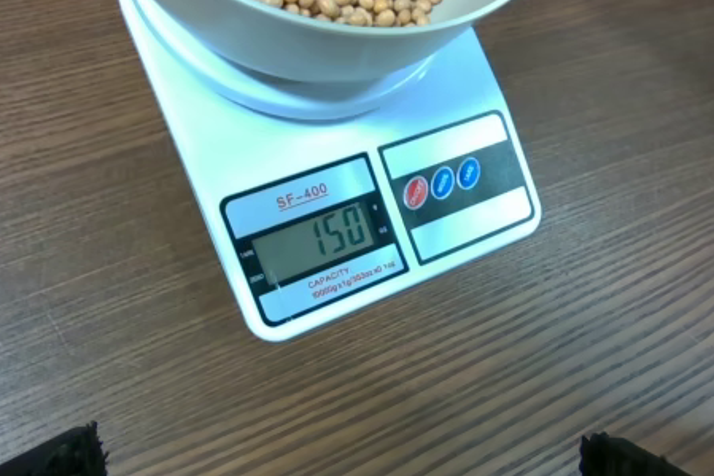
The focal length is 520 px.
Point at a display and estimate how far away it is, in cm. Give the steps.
Location: (328, 236)
Endpoints: (261, 263), (368, 221)
Size in pixels = sqrt((368 - 261)**2 + (263 - 221)**2) = 115 px
Actual size ~ 4.9 cm
Distance = focal length * actual size / size in pixels = 520 * 4.9 / 115 = 22.2 cm
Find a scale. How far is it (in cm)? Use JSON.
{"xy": [363, 187], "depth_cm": 22.3}
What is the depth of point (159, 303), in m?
0.213
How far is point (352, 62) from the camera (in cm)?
16.3
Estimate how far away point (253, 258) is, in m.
0.208
